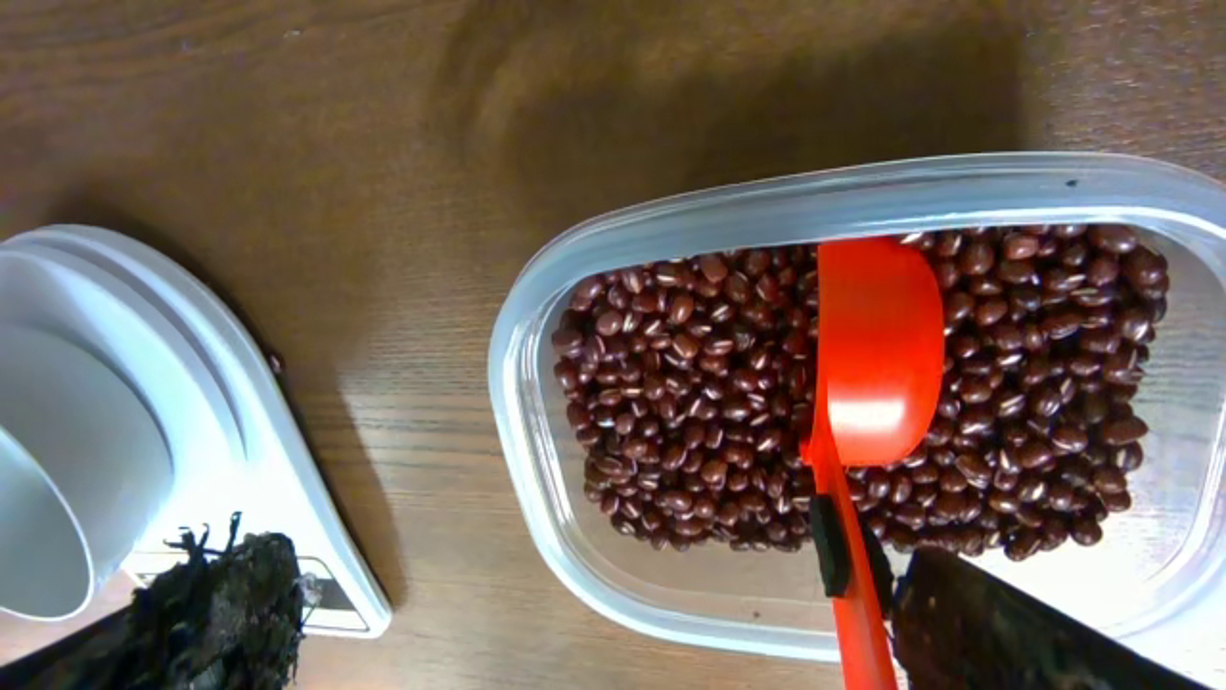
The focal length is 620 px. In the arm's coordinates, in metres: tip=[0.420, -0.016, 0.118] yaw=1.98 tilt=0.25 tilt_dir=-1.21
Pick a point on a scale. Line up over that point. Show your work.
Scale: at (269, 460)
Spot straight below the gripper: (681, 365)
Error right in the image ≈ -0.176 m
Error up in the image ≈ -0.081 m
Image right, in the arm's axes = (cos(yaw), sin(yaw)) = (cos(1.98), sin(1.98)) = (-0.398, 0.917)
Image up, in the arm's axes = (-sin(yaw), cos(yaw)) = (-0.917, -0.398)
Move = error right × image right + error up × image up = -0.176 × (-0.398, 0.917) + (-0.081) × (-0.917, -0.398) = (0.144, -0.129) m
Goal = tip + move = (0.420, -0.016) + (0.144, -0.129) = (0.564, -0.145) m
Distance to move = √(0.144² + (-0.129)²) = 0.193 m
Lined up to begin with (within 0.02 m)? 0.193 ≥ 0.02, so no
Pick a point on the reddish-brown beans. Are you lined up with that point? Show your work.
Reddish-brown beans: at (669, 401)
Spot straight below the gripper: (681, 365)
Error right in the image ≈ -0.002 m
Error up in the image ≈ -0.010 m
Image right, in the arm's axes = (cos(yaw), sin(yaw)) = (cos(1.98), sin(1.98)) = (-0.398, 0.917)
Image up, in the arm's axes = (-sin(yaw), cos(yaw)) = (-0.917, -0.398)
Move = error right × image right + error up × image up = -0.002 × (-0.398, 0.917) + (-0.010) × (-0.917, -0.398) = (0.010, 0.002) m
Goal = tip + move = (0.420, -0.016) + (0.010, 0.002) = (0.430, -0.014) m
Distance to move = √(0.010² + 0.002²) = 0.010 m
Lined up (within 0.02 m)? 0.010 < 0.02, so yes
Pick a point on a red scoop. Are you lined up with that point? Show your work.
Red scoop: at (872, 365)
Spot straight below the gripper: (681, 365)
Error right in the image ≈ 0.043 m
Error up in the image ≈ 0.013 m
Image right, in the arm's axes = (cos(yaw), sin(yaw)) = (cos(1.98), sin(1.98)) = (-0.398, 0.917)
Image up, in the arm's axes = (-sin(yaw), cos(yaw)) = (-0.917, -0.398)
Move = error right × image right + error up × image up = 0.043 × (-0.398, 0.917) + 0.013 × (-0.917, -0.398) = (-0.029, 0.034) m
Goal = tip + move = (0.420, -0.016) + (-0.029, 0.034) = (0.391, 0.018) m
Distance to move = √((-0.029)² + 0.034²) = 0.045 m
Lined up (within 0.02 m)? 0.045 ≥ 0.02, so no
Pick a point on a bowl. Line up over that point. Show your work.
Bowl: at (56, 441)
Spot straight below the gripper: (681, 365)
Error right in the image ≈ -0.204 m
Error up in the image ≈ -0.042 m
Image right, in the arm's axes = (cos(yaw), sin(yaw)) = (cos(1.98), sin(1.98)) = (-0.398, 0.917)
Image up, in the arm's axes = (-sin(yaw), cos(yaw)) = (-0.917, -0.398)
Move = error right × image right + error up × image up = -0.204 × (-0.398, 0.917) + (-0.042) × (-0.917, -0.398) = (0.120, -0.170) m
Goal = tip + move = (0.420, -0.016) + (0.120, -0.170) = (0.540, -0.186) m
Distance to move = √(0.120² + (-0.170)²) = 0.208 m
Lined up to begin with (within 0.02 m)? 0.208 ≥ 0.02, so no
